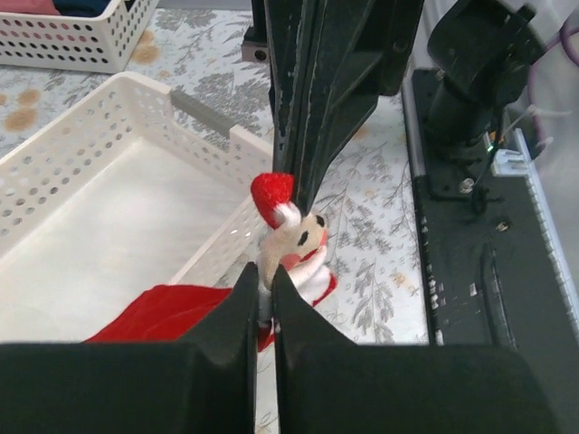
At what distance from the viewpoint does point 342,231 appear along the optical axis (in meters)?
0.39

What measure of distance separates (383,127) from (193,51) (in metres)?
0.29

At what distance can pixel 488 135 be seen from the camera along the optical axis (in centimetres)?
44.8

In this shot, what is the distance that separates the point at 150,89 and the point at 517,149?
40.6cm

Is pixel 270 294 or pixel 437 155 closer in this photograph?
pixel 270 294

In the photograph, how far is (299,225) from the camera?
13.7cm

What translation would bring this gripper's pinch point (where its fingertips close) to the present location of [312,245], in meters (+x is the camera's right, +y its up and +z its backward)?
(0.018, 0.009, -0.011)

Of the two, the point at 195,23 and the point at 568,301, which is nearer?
the point at 568,301

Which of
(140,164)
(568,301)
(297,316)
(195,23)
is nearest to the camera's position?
(297,316)

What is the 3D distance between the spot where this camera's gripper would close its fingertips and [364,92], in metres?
0.09

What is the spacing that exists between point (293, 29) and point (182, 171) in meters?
0.32

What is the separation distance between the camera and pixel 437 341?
1.107ft

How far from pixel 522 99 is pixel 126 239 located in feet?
1.62

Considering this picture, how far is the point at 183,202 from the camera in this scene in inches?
16.02

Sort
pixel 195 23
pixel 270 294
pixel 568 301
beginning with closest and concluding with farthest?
pixel 270 294, pixel 568 301, pixel 195 23

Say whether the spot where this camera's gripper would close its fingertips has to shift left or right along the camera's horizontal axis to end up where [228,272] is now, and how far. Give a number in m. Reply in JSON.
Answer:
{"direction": "left", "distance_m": 0.050}

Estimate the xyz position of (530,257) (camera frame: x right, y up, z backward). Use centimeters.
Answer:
(22.9, -3.8, -37.7)

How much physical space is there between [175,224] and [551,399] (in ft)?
1.19

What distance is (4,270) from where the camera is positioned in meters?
0.36

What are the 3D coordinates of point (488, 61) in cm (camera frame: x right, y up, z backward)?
(16.6, 12.9, -33.0)

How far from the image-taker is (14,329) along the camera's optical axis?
13.07 inches

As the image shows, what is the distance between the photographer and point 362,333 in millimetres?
341

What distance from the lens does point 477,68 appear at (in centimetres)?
33.6

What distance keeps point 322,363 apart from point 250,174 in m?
0.35

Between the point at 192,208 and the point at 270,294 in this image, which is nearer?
the point at 270,294

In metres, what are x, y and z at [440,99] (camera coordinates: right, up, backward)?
(0.159, 0.124, -0.419)

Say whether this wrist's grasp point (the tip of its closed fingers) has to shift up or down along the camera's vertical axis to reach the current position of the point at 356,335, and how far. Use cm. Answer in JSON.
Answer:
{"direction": "down", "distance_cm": 8.3}
